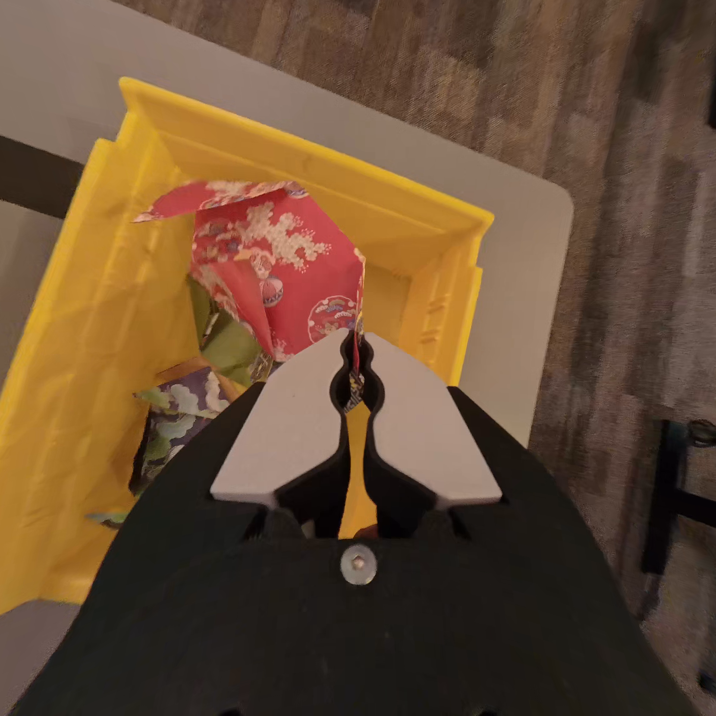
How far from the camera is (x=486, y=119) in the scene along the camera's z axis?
3.726ft

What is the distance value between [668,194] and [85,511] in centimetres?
201.7

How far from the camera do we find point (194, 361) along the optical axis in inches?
9.36

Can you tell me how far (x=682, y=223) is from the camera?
1.284m

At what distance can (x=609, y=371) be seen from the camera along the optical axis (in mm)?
1169

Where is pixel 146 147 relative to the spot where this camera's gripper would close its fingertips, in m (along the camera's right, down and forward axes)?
(-0.123, -0.111, 0.031)

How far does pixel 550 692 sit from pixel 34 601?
34.0cm

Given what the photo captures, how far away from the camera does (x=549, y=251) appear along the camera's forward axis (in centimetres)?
31.4

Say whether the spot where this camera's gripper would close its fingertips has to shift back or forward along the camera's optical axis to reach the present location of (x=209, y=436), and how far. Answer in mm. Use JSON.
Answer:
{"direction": "back", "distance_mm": 67}

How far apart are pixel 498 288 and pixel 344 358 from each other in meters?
0.254

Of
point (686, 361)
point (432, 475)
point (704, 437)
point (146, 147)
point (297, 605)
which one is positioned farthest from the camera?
point (686, 361)

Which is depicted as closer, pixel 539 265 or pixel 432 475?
pixel 432 475

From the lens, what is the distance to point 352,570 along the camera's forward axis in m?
0.050

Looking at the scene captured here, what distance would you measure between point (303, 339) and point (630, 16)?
2238mm

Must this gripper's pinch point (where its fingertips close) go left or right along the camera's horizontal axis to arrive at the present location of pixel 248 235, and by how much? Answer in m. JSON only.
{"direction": "left", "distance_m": 0.058}

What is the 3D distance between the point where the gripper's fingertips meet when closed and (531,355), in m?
0.238

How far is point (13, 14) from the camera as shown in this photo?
0.238 m

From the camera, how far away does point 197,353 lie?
0.243m

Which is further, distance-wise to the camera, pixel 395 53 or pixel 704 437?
pixel 704 437

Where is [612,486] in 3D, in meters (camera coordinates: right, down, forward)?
(0.966, 0.487, 1.138)

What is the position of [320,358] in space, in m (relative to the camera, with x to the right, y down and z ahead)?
(-0.013, 0.000, 0.105)

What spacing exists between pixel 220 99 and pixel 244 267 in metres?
0.214

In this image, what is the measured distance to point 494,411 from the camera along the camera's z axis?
0.957 ft

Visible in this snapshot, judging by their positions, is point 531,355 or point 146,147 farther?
point 531,355

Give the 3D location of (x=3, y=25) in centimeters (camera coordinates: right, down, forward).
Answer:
(-27.9, -26.2, 23.7)

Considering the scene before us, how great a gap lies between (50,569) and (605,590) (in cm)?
27.8

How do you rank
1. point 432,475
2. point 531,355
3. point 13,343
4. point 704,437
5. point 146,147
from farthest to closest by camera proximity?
point 704,437, point 531,355, point 13,343, point 146,147, point 432,475
